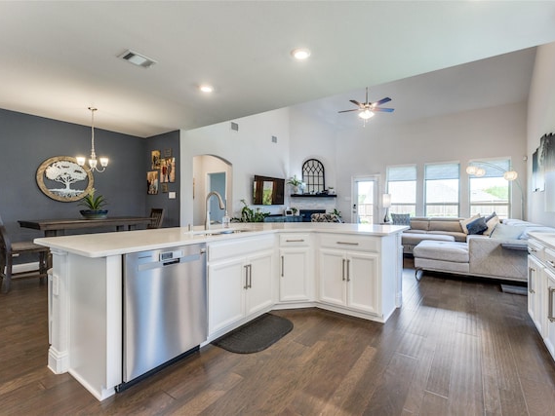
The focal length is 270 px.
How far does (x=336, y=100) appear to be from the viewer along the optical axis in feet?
25.4

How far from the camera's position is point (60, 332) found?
74.9 inches

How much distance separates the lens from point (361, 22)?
2061 millimetres

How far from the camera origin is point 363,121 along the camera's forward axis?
853cm

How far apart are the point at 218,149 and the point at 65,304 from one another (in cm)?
472

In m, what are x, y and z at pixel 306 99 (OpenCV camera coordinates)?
(0.41, -1.47, 3.71)

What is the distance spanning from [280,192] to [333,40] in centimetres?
574

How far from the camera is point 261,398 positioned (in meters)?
1.59

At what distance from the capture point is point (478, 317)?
2694mm

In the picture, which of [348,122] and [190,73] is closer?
[190,73]

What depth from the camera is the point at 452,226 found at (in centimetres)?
631

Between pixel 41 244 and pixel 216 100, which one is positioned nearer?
pixel 41 244

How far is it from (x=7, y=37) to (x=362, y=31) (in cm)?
291

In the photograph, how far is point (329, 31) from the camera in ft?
7.14

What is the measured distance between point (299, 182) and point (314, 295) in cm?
590

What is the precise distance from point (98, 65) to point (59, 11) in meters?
0.82

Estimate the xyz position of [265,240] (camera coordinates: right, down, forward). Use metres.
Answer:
(-0.11, 0.32, 2.72)

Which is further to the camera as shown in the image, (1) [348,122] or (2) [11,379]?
(1) [348,122]

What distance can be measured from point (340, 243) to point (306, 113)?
6820mm

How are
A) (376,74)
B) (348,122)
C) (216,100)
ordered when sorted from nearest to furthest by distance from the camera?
1. (376,74)
2. (216,100)
3. (348,122)

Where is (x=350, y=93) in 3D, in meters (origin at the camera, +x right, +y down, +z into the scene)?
(1.98, -3.09, 7.28)

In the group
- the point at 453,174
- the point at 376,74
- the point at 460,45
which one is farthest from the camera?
the point at 453,174

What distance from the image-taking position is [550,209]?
2.21m
